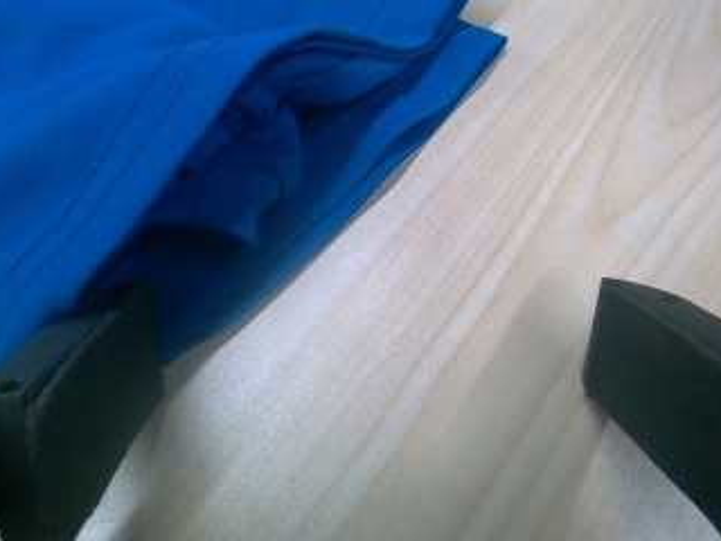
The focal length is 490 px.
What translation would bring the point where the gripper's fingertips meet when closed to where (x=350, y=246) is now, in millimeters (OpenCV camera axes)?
(-3, -13, 1)

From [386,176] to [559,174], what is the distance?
4.5 centimetres

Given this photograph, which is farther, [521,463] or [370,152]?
[370,152]

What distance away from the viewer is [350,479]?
0.303 feet

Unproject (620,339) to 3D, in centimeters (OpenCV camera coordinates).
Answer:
(4.2, 1.1, 8.2)

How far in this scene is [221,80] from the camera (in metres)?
0.079

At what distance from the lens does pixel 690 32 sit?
15.7 centimetres

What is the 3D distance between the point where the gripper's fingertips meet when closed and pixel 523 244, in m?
0.040

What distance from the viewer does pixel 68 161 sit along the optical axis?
81 mm

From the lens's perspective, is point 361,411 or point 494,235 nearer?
point 361,411

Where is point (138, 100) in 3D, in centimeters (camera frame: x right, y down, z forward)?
(-3.9, -3.0, 8.2)

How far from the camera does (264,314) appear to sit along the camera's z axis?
105 mm

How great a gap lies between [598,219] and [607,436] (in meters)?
0.051

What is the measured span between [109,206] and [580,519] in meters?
0.100

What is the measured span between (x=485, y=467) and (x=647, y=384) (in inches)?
1.33

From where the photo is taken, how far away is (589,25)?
155 millimetres

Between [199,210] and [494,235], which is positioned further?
[494,235]

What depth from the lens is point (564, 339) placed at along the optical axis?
0.108m

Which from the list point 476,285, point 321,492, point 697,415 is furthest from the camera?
point 476,285

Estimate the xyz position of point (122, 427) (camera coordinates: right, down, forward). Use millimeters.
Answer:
(-36, 24, 72)

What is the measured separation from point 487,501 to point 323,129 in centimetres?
8.6

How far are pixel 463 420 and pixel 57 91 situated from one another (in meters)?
0.100

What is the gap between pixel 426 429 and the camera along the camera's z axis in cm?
9.8

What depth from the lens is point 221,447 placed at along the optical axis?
0.305 feet

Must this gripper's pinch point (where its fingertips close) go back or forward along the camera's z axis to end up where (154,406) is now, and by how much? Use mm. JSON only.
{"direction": "back", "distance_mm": 23}

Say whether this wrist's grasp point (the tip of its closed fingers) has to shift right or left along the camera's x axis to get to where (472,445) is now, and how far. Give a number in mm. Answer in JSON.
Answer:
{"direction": "right", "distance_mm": 21}

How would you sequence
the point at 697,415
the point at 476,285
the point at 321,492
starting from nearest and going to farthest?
the point at 697,415 < the point at 321,492 < the point at 476,285
